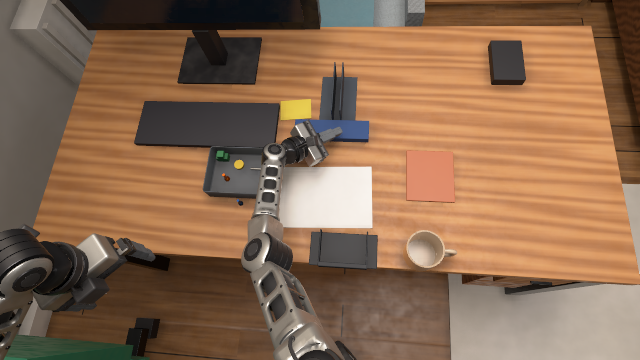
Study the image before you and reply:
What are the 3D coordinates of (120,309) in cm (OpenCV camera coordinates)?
(-91.9, 59.6, 176.9)

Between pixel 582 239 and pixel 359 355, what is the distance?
0.997 m

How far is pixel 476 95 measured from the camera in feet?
3.765

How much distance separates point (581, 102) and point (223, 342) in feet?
5.275

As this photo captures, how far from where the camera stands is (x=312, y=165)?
103.4 centimetres

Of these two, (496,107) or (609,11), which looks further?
(609,11)

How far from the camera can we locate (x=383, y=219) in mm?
1048

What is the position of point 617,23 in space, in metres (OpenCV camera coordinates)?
(1.466, -0.771, 1.893)

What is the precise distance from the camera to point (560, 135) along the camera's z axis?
1082 mm

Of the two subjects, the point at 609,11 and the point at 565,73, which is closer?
the point at 565,73

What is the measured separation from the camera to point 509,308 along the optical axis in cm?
160.5

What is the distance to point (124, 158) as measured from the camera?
118.5cm

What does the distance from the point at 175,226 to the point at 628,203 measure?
74.05 inches

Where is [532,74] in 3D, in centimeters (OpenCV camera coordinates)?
(63.9, -31.7, 115.4)

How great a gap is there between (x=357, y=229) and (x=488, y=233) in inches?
13.50

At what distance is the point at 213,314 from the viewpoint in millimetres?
1723

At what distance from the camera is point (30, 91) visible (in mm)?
1686

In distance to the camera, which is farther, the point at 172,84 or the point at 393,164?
the point at 172,84

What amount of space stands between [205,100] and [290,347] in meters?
0.893

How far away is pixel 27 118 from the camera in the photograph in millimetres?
1676

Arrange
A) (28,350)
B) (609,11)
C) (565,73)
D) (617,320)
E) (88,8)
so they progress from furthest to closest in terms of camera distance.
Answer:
(609,11), (617,320), (565,73), (88,8), (28,350)

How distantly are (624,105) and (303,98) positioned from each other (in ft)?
5.532

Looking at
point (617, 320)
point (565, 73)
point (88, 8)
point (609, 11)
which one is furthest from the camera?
point (609, 11)
